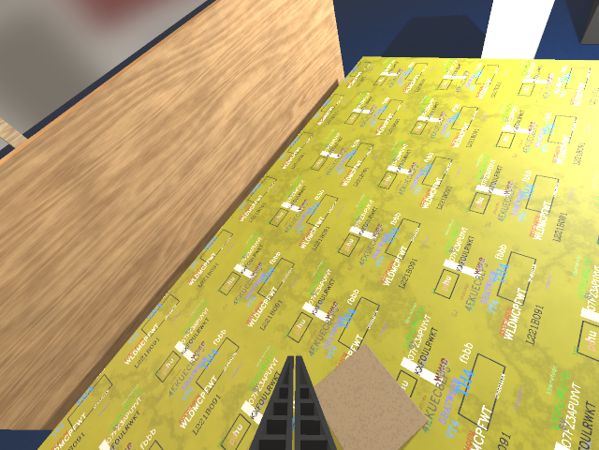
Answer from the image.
Give the depth of pixel (260, 17) relative to the camera.
about 656 mm
how far away is pixel (114, 335) from the box located at (368, 405)
about 548 mm
From where this photo was taken, how far away is the box located at (368, 405)?
about 349 mm
Camera distance of pixel (68, 118)?
about 437 mm
